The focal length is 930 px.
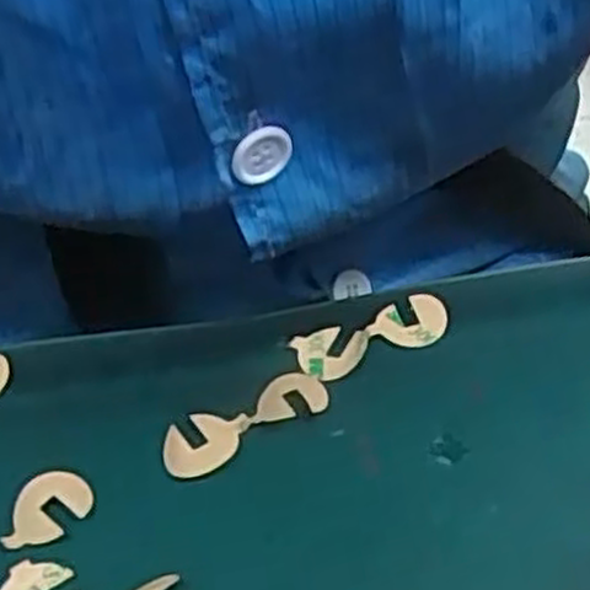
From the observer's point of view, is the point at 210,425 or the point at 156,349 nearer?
the point at 210,425

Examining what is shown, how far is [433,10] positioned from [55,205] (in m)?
0.130

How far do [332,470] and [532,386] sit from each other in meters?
0.051

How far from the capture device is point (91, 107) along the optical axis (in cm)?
27.7

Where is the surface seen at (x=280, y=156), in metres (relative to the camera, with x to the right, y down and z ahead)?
(-0.004, -0.042, 0.290)

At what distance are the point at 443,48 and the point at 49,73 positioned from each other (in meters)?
0.112

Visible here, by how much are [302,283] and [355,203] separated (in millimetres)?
68

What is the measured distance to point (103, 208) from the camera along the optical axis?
306mm

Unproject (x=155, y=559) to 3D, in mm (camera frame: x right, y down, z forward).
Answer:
(-28, 55, 195)

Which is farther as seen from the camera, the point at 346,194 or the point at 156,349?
the point at 346,194

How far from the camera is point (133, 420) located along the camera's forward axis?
0.737 ft

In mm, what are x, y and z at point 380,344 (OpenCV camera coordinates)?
(21, 12, 227)

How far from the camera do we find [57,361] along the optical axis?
0.244 metres

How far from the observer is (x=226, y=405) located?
223mm

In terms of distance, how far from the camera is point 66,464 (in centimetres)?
21.9

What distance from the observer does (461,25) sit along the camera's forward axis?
274 mm

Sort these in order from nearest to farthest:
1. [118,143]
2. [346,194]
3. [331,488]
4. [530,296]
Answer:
[331,488], [530,296], [118,143], [346,194]

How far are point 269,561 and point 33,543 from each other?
5.2 centimetres

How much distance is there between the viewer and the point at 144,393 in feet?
0.761

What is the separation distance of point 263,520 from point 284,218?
0.439 ft

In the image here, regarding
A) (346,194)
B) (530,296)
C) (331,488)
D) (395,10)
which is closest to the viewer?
(331,488)

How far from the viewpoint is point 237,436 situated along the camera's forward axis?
21.5cm

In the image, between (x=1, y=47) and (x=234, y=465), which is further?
(x=1, y=47)
